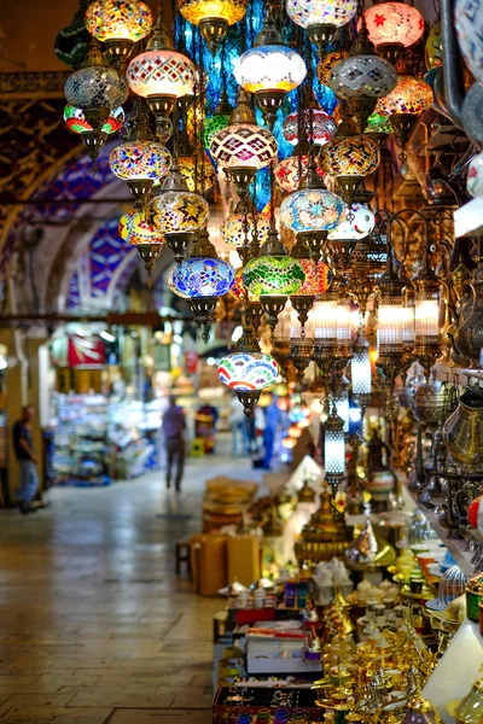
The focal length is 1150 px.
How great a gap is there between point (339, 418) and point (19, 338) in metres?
9.93

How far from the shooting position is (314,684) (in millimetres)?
4230

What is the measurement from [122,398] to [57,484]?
331cm

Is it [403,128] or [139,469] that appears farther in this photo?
[139,469]

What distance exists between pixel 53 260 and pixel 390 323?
1124 cm

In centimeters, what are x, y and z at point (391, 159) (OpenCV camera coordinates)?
(84, -113, 641)

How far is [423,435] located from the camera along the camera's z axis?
5863mm

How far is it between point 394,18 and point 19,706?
440 centimetres

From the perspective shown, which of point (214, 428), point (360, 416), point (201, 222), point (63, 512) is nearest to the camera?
point (201, 222)

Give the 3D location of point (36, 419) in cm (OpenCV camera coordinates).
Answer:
(-273, 77, 1538)

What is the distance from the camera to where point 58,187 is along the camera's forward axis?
13.9 meters

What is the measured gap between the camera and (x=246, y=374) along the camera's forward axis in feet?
13.0

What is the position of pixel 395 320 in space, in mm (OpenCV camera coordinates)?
(616, -167, 4609)

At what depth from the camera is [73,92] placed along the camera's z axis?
3.52 metres

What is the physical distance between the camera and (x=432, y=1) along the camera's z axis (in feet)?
15.2

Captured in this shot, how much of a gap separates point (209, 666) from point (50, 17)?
163 inches

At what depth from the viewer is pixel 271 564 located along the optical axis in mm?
9195

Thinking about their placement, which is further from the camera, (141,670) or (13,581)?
(13,581)

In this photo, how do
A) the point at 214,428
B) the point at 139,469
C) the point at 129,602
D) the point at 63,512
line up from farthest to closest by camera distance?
the point at 214,428 > the point at 139,469 > the point at 63,512 > the point at 129,602

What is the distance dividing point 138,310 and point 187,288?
20456 mm

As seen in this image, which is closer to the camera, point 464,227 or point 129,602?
point 464,227

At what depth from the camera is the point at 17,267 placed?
14.8m

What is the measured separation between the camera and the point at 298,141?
156 inches
